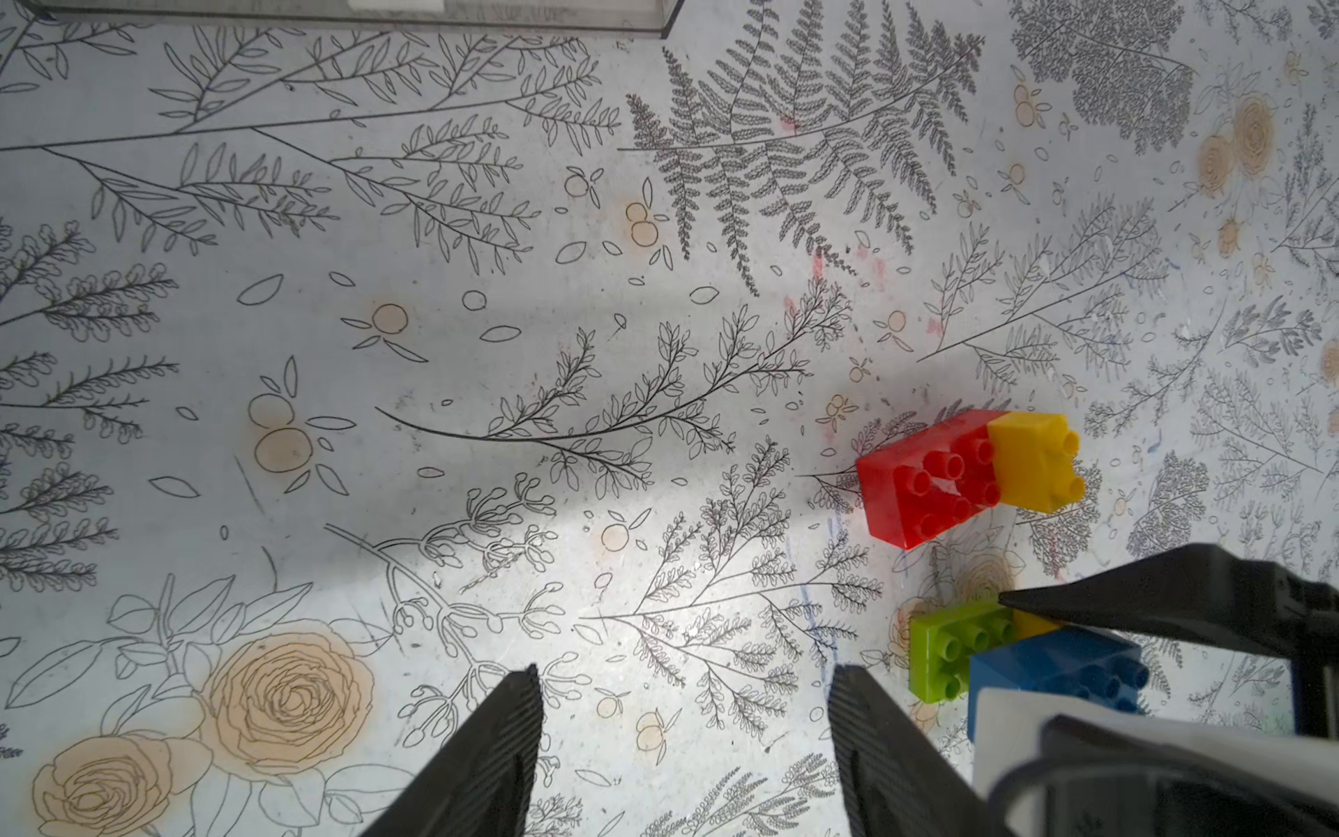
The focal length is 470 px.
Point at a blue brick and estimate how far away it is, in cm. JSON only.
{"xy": [1085, 664], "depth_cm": 16.6}
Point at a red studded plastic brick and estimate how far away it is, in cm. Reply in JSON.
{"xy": [927, 480], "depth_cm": 16.9}
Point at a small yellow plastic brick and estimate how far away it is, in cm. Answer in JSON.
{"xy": [1034, 440], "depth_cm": 16.7}
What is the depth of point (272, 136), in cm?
12.0
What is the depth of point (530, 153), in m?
0.140
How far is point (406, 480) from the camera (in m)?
0.135
